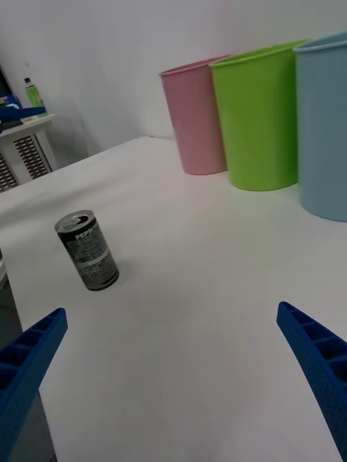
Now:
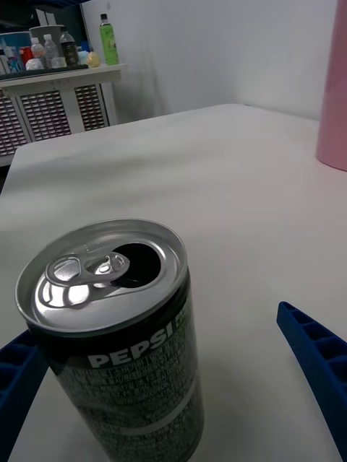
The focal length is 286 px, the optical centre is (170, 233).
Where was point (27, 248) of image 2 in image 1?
[29, 251]
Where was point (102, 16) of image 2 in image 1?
[26, 80]
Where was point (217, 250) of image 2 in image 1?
[126, 227]
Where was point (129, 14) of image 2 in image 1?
[47, 73]
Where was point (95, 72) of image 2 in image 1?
[29, 126]
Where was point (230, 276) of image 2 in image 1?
[131, 235]
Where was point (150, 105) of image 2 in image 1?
[82, 142]
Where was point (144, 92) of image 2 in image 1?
[75, 133]
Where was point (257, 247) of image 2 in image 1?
[144, 221]
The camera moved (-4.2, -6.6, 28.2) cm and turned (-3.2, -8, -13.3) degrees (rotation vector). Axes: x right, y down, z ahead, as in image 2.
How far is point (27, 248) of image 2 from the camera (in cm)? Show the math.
In image 1: (29, 251)
Lens distortion: small
With the camera's turn undone = (29, 251) rotated by (3.2, 8, 13.3) degrees = (77, 208)
Disparity in x = 77 - 27 = 50 px
Pixels from centre = 77 - 170 = -93 px
Depth = (focal length × move right - pixels from centre × move ahead) / disparity = (286 × (-4.2) - (-93) × 28.2) / 50 = (-1201.2 - (-2622.6)) / 50 = 1421.4 / 50 = 28.4 cm
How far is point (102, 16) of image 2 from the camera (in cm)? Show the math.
In image 1: (26, 80)
Lens distortion: too large to triangulate
Depth by eye ≈ 127.5 cm
